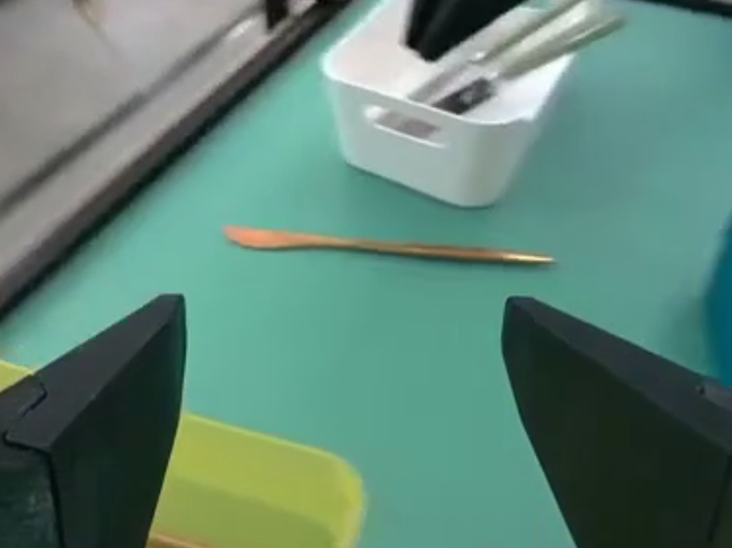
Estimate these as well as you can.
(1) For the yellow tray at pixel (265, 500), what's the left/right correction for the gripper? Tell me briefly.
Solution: From here, 22 mm left.
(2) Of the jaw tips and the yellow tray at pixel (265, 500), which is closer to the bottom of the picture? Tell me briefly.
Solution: The yellow tray at pixel (265, 500) is nearer the bottom of the picture than the jaw tips.
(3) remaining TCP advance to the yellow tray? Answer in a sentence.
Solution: I'd say 139 mm.
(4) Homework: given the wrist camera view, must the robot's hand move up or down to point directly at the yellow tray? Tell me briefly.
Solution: Looks like down.
